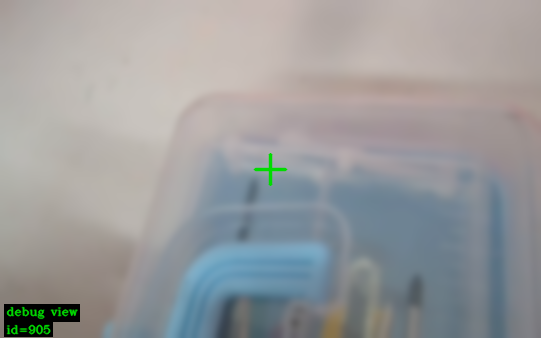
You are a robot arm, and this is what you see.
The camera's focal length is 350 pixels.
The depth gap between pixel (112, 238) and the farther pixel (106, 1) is 5.8 in.
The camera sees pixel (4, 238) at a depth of 11.9 in.
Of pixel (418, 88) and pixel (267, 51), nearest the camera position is pixel (418, 88).
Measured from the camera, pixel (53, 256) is 11.2 in away.
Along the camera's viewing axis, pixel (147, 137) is 12.7 in out.
